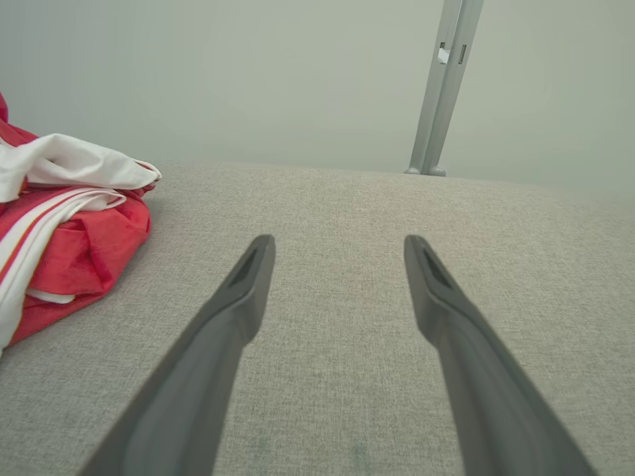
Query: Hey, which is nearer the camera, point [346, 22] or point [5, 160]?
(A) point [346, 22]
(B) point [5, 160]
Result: (B)
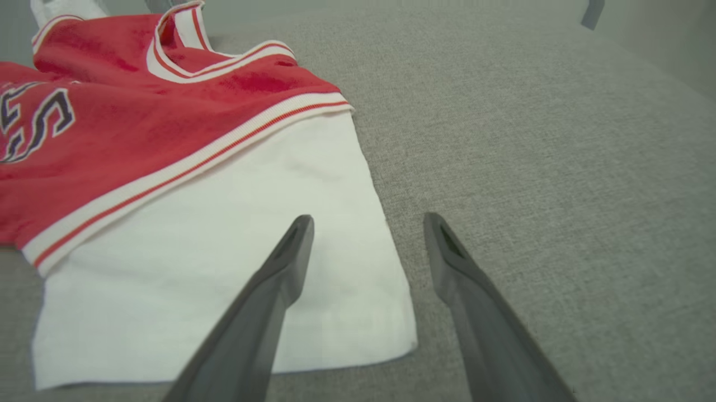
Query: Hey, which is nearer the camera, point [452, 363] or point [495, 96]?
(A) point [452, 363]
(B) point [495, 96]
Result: (A)
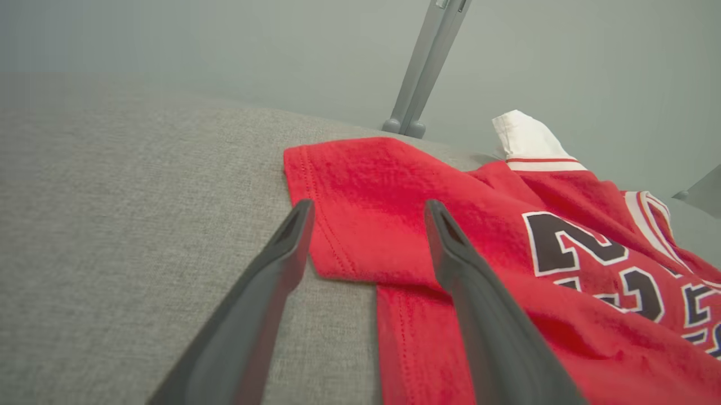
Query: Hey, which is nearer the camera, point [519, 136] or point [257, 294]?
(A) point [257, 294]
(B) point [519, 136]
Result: (A)
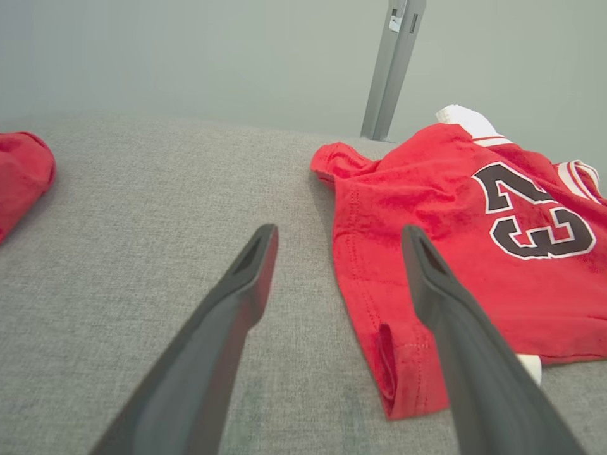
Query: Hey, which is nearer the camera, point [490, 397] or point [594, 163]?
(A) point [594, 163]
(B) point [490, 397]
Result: (B)
